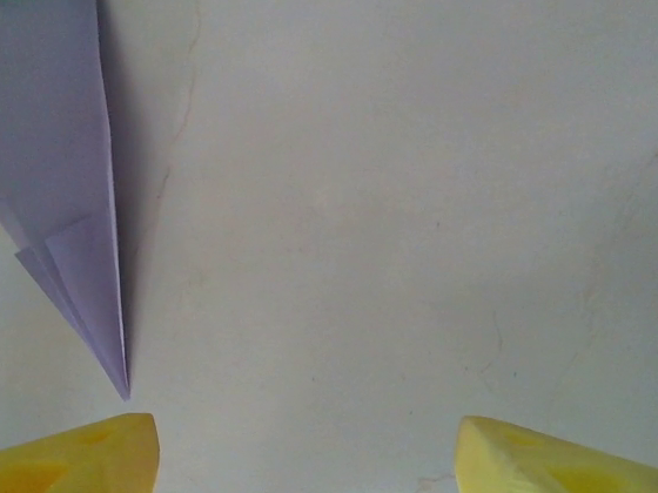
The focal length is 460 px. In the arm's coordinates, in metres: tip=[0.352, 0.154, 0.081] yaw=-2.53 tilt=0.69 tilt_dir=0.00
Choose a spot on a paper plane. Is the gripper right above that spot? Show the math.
Paper plane: at (46, 167)
Spot straight below the gripper: (424, 361)
Gap right in the image ≈ -0.179 m
Gap up in the image ≈ 0.072 m
Image right, in the arm's axes = (cos(yaw), sin(yaw)) = (cos(-2.53), sin(-2.53)) = (-0.819, -0.574)
Image up, in the arm's axes = (-sin(yaw), cos(yaw)) = (0.574, -0.819)
Move = gap right × image right + gap up × image up = -0.179 × (-0.819, -0.574) + 0.072 × (0.574, -0.819) = (0.188, 0.044) m
Goal = tip + move = (0.352, 0.154) + (0.188, 0.044) = (0.540, 0.198) m
Length of the move = √(0.188² + 0.044²) = 0.193 m
Lined up (within 0.02 m)? 0.193 ≥ 0.02, so no
